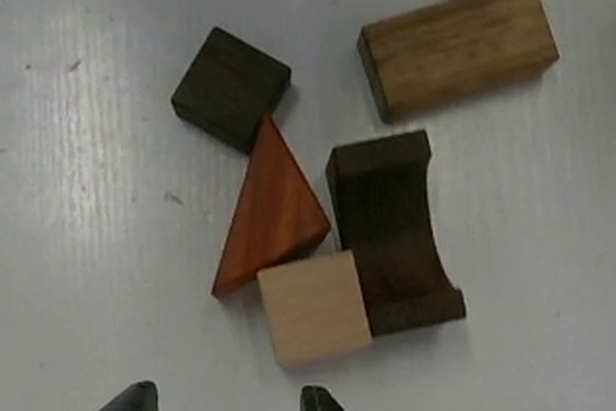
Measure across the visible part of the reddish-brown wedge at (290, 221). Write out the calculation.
Actual size ≈ 2.8 cm
Endpoints: (238, 206), (328, 232)
Apparent size = sqrt((328 - 238)^2 + (232 - 206)^2) = 94 px
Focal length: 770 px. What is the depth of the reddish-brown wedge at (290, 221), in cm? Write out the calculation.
Depth = focal length * actual size / apparent size = 770 * 2.8 / 94 = 22.9 cm
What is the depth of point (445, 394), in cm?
25.9
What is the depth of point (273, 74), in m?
0.25
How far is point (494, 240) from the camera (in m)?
0.26
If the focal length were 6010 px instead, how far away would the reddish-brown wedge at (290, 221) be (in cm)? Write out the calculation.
Depth = focal length * actual size / apparent size = 6010 * 2.8 / 94 = 179.0 cm
